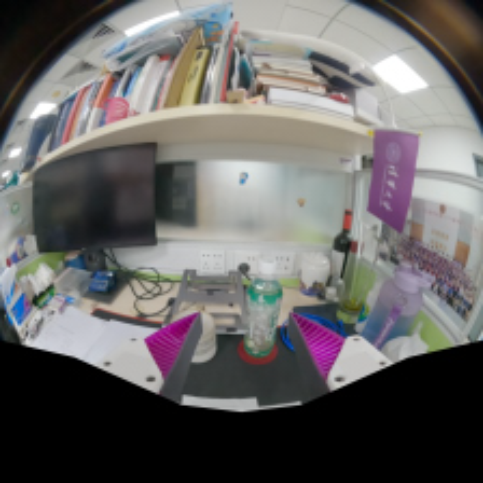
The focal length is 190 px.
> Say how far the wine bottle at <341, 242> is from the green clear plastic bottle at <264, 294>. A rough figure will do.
39 cm
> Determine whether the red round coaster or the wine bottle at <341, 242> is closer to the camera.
The red round coaster
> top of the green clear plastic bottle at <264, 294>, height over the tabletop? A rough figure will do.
21 cm
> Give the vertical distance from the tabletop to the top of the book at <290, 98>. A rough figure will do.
52 cm
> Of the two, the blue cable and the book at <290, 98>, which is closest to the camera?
The book
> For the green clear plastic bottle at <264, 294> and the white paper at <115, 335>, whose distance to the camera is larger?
The white paper
